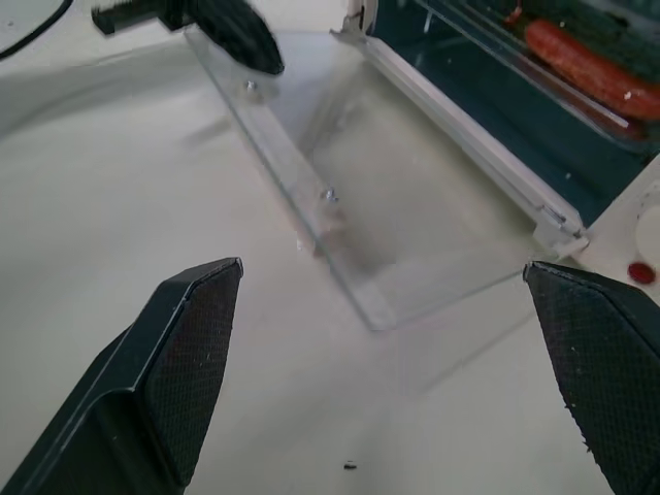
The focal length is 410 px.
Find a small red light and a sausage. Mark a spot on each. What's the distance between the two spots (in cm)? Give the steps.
Small red light: pixel (640, 272), depth ≈ 21.2 cm
Sausage: pixel (629, 95), depth ≈ 22.3 cm
Offset in the image plane ≈ 9.8 cm
Depth offset = 22.3 - 21.2 = 1.1 cm
Straight-line distance = √(offset in the image plane² + depth offset²) = √(9.8² + 1.1²) = 9.9 cm
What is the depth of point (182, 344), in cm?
6.8
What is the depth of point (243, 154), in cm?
30.7
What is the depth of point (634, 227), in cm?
20.4
